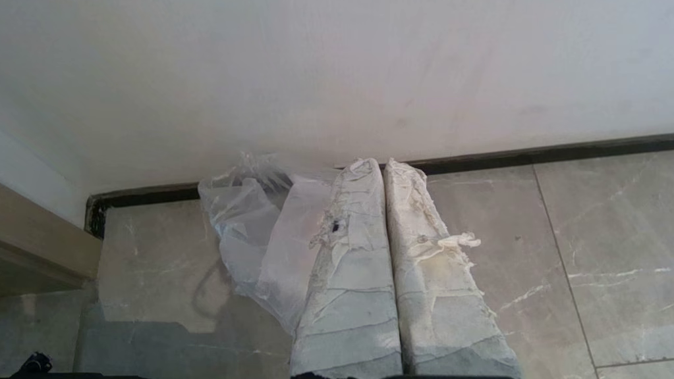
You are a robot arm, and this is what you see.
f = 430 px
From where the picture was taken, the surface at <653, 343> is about 668 millimetres away.
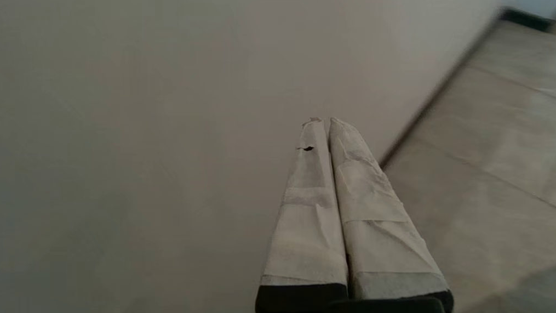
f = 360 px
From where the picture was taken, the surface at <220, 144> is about 352 millimetres away.
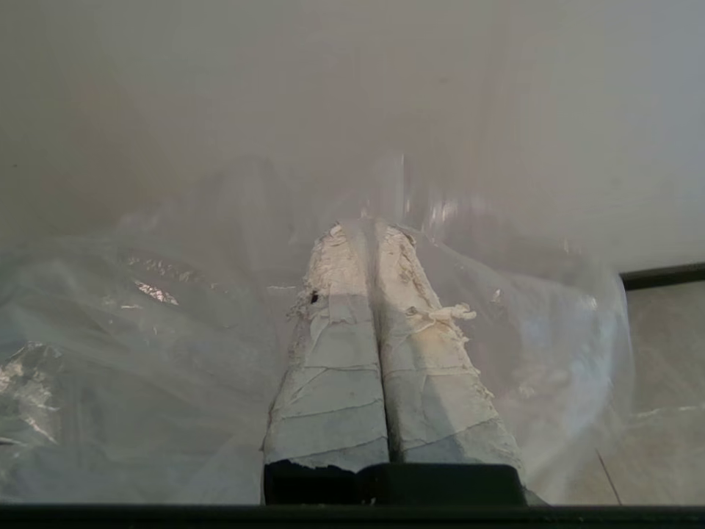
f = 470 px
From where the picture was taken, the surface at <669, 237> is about 834 millimetres away.
